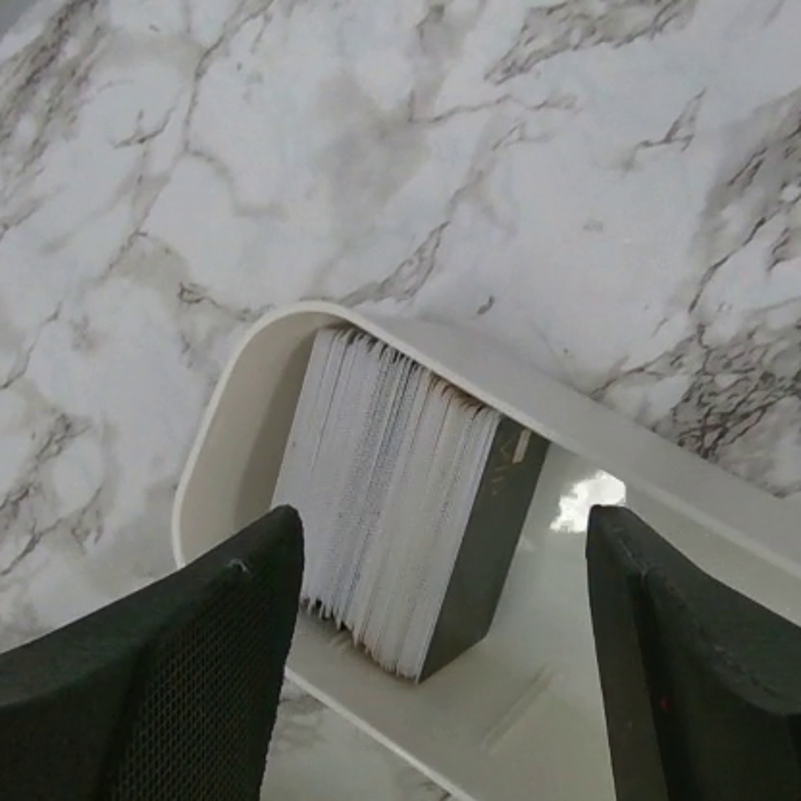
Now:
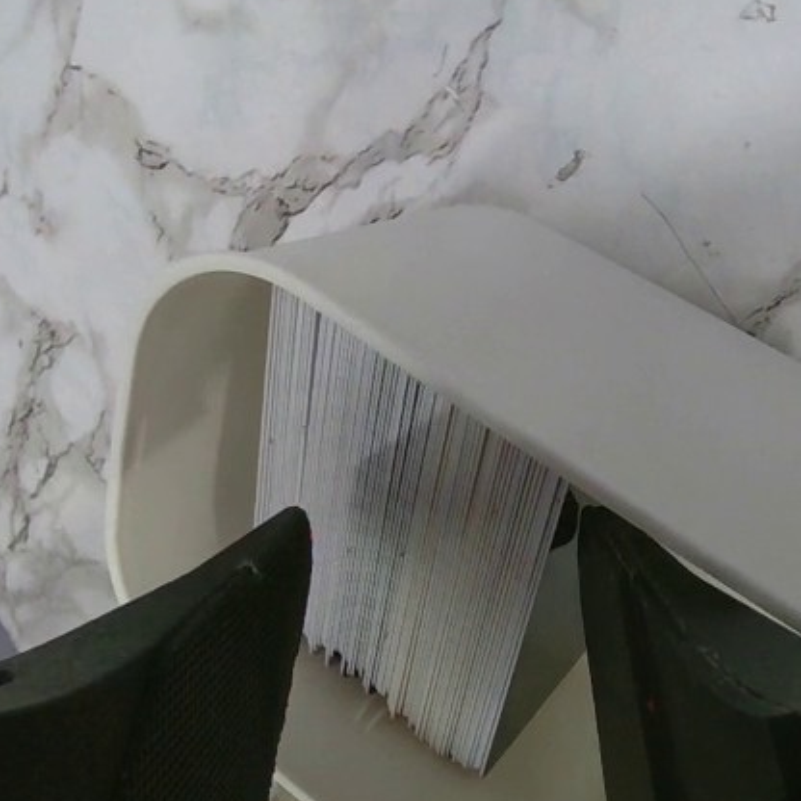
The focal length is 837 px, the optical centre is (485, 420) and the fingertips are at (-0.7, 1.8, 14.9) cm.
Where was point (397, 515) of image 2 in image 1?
[375, 482]
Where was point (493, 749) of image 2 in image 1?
[428, 663]
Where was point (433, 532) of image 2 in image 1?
[398, 492]
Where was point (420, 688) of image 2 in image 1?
[377, 622]
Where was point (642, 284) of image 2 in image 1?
[528, 367]
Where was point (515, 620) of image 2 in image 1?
[448, 559]
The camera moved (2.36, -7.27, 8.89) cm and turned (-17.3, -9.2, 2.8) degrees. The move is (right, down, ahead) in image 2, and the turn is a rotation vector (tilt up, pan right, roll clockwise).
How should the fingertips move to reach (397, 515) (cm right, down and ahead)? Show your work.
Match in image 1: (375, 482)
Lens distortion: small
With the camera's turn undone = (375, 482) rotated by (17.3, 9.2, -2.8) degrees = (507, 228)
Disparity in y = 228 - 515 = -287 px
Pixels from centre = 228 - 420 = -192 px
Depth = (focal length * move down - pixels from centre * move ahead) / disparity = (837 * (-7.27) - (-192) * 8.89) / (-287) = (-6084.99 - (-1706.88)) / (-287) = -4378.11 / (-287) = 15.3 cm
Right of the camera = (x - centre x) * depth / focal length = (397 - 485) * 15.3 / 837 = -1.6 cm
Down from the camera = (y - centre y) * depth / focal length = (515 - 420) * 15.3 / 837 = 1.7 cm
Offset = (right, down, depth) - fingertips = (-1.6, 1.7, 15.3) - (-0.7, 1.8, 14.9) = (-0.9, -0.1, 0.4) cm
Would the fingertips close on that exact spot? yes
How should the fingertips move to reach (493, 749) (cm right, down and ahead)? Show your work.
Match in image 1: (428, 663)
Lens distortion: small
With the camera's turn undone = (428, 663) rotated by (17.3, 9.2, -2.8) degrees = (569, 403)
Disparity in y = 403 - 749 = -346 px
Pixels from centre = 403 - 420 = -17 px
Depth = (focal length * move down - pixels from centre * move ahead) / disparity = (837 * (-7.27) - (-17) * 8.89) / (-346) = (-6084.99 - (-151.13)) / (-346) = -5933.86 / (-346) = 17.1 cm
Right of the camera = (x - centre x) * depth / focal length = (493 - 485) * 17.1 / 837 = 0.2 cm
Down from the camera = (y - centre y) * depth / focal length = (749 - 420) * 17.1 / 837 = 6.7 cm
Offset = (right, down, depth) - fingertips = (0.2, 6.7, 17.1) - (-0.7, 1.8, 14.9) = (0.9, 4.9, 2.2) cm
Would the fingertips close on that exact spot? no
